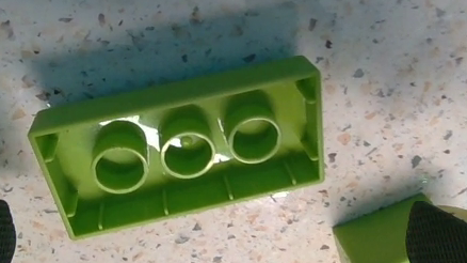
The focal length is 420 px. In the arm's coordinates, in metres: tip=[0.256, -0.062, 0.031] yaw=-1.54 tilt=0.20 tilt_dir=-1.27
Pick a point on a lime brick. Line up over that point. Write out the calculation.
Lime brick: at (178, 149)
Spot straight below the gripper: (203, 195)
Gap right in the image ≈ -0.005 m
Gap up in the image ≈ 0.011 m
Image right, in the arm's axes = (cos(yaw), sin(yaw)) = (cos(-1.54), sin(-1.54)) = (0.031, -1.000)
Image up, in the arm's axes = (-sin(yaw), cos(yaw)) = (1.000, 0.031)
Move = gap right × image right + gap up × image up = -0.005 × (0.031, -1.000) + 0.011 × (1.000, 0.031) = (0.011, 0.005) m
New position = tip + move = (0.256, -0.062) + (0.011, 0.005) = (0.267, -0.057) m
Length of the move = √(0.011² + 0.005²) = 0.012 m
Already lined up (within 0.02 m)? 0.012 < 0.02, so yes
